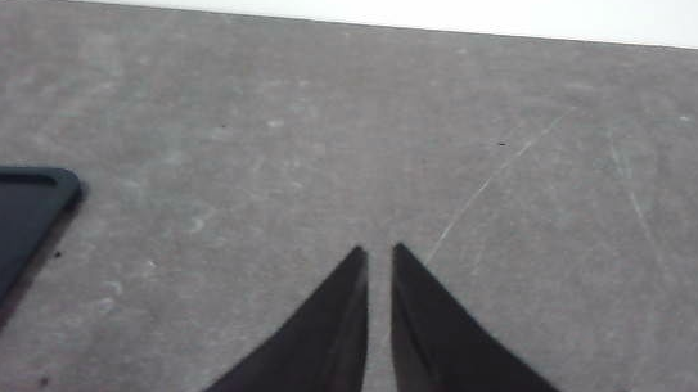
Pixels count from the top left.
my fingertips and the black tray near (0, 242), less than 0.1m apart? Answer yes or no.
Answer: no
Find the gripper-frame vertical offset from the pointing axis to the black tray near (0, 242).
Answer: down by 0.101m
